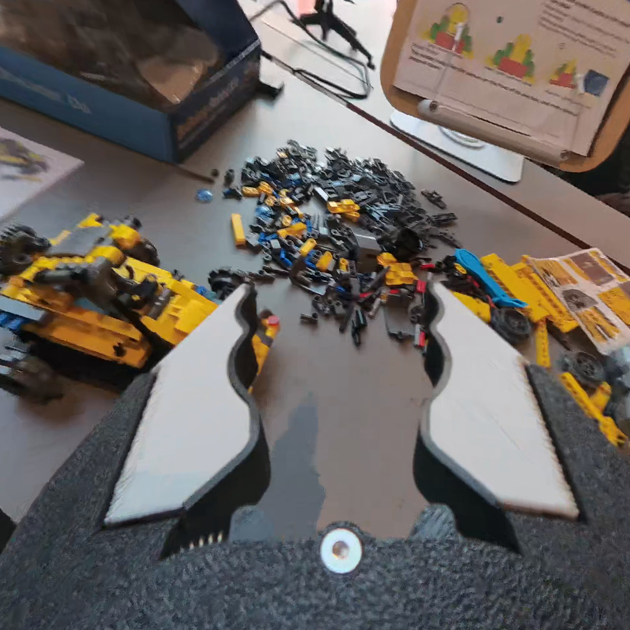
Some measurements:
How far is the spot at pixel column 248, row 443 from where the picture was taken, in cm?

7.2cm or so.

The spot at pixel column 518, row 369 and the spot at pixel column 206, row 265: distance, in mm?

The distance is about 287mm.

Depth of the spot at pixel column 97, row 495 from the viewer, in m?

It's 0.065m away.

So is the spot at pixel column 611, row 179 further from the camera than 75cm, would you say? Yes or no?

yes

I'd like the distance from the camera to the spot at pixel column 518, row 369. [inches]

Maybe 3.4in.

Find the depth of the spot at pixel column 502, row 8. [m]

Maybe 0.417m.

